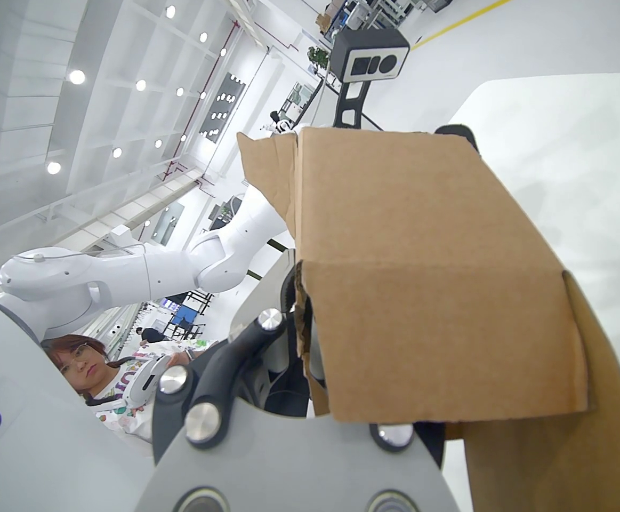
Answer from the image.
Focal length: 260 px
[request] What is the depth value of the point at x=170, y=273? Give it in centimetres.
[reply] About 47.1 centimetres
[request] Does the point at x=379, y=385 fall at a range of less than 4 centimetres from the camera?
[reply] No
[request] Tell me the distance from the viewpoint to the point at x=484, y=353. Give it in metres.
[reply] About 0.064 metres
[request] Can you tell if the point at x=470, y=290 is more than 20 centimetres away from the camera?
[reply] No
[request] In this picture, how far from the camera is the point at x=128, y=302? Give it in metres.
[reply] About 0.450 metres
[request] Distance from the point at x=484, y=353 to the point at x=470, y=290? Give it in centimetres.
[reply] About 1.7 centimetres
